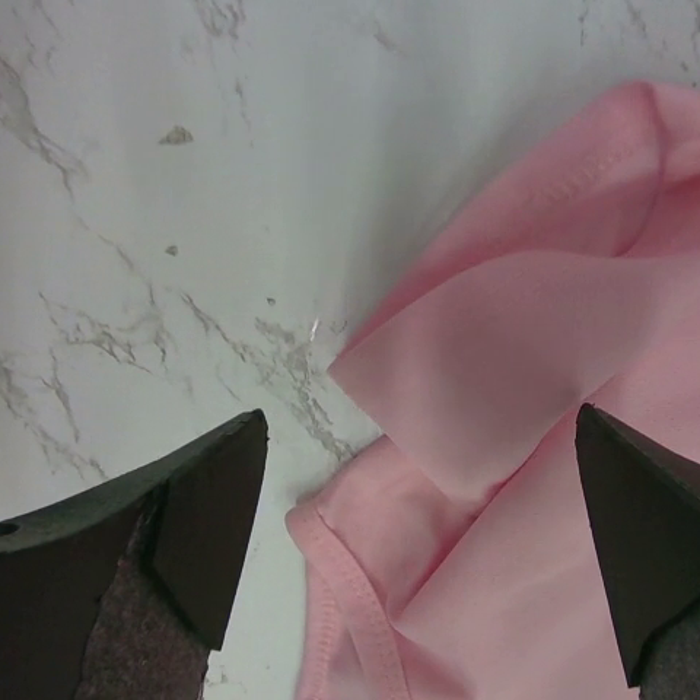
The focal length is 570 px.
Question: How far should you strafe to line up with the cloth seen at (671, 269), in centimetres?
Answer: For the cloth seen at (671, 269): 7.0 centimetres right.

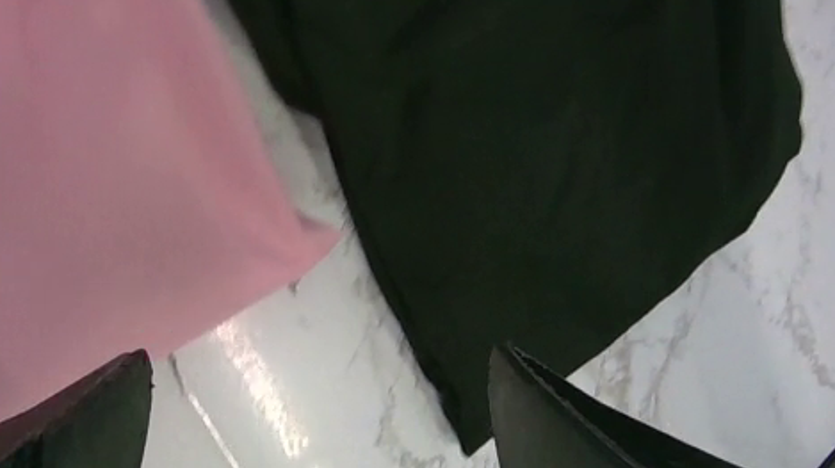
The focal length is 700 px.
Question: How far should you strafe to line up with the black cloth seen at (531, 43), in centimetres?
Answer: For the black cloth seen at (531, 43): 7.9 centimetres right.

